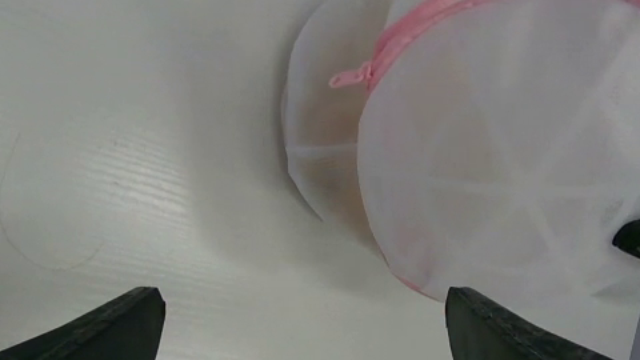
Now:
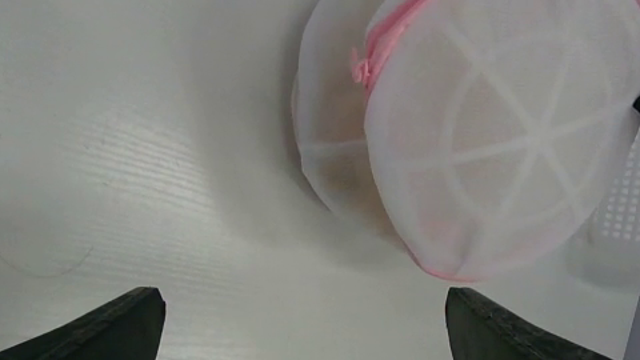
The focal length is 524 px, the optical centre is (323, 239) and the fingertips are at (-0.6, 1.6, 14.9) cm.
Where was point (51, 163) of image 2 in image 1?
[66, 162]
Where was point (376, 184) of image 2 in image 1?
[360, 188]
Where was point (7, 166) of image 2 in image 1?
[25, 164]
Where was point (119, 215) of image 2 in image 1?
[127, 213]
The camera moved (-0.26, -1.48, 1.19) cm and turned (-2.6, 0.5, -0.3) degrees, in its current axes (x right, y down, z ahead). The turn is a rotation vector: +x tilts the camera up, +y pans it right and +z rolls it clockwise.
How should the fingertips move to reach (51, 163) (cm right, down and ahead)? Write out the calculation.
In image 1: (66, 162)
Lens distortion: small
Without the rotation = (66, 162) rotated by (2.6, -0.5, 0.3) degrees = (59, 136)
Shift in y = 136 - 163 = -27 px
Pixels from centre = 136 - 239 = -103 px
Depth = (focal length * move down - pixels from centre * move ahead) / shift = (524 * (-1.48) - (-103) * 1.19) / (-27) = (-775.52 - (-122.57)) / (-27) = -652.95 / (-27) = 24.2 cm
Right of the camera: about -12.7 cm
Down from the camera: about -3.6 cm
Offset = (right, down, depth) - fingertips = (-12.7, -3.6, 24.2) - (-0.6, 1.6, 14.9) = (-12.1, -5.2, 9.3) cm
Would closing now pinch that exact spot? no
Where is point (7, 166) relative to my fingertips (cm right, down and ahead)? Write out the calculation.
In image 1: (25, 164)
Lens distortion: small
Without the rotation = (25, 164) rotated by (2.6, -0.5, 0.3) degrees = (17, 138)
Shift in y = 138 - 166 = -28 px
Pixels from centre = 138 - 239 = -101 px
Depth = (focal length * move down - pixels from centre * move ahead) / shift = (524 * (-1.48) - (-101) * 1.19) / (-28) = (-775.52 - (-120.19)) / (-28) = -655.33 / (-28) = 23.4 cm
Right of the camera: about -14.3 cm
Down from the camera: about -3.3 cm
Offset = (right, down, depth) - fingertips = (-14.3, -3.3, 23.4) - (-0.6, 1.6, 14.9) = (-13.7, -4.9, 8.5) cm
Would closing now pinch that exact spot? no
